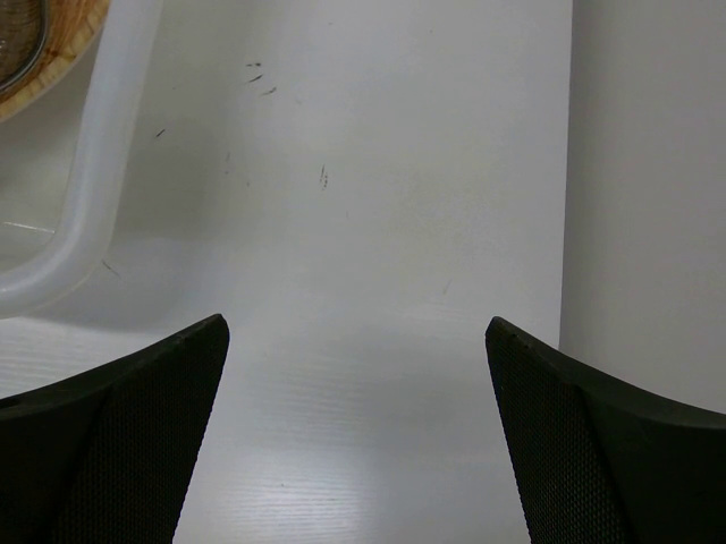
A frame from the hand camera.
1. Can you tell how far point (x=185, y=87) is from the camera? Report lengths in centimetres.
~31.6 cm
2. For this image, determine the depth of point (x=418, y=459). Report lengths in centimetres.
~34.7 cm
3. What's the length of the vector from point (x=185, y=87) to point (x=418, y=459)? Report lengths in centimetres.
~32.8 cm
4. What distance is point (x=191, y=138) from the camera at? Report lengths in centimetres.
~31.5 cm
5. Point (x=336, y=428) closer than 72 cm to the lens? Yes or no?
yes
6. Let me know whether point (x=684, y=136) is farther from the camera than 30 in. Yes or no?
no
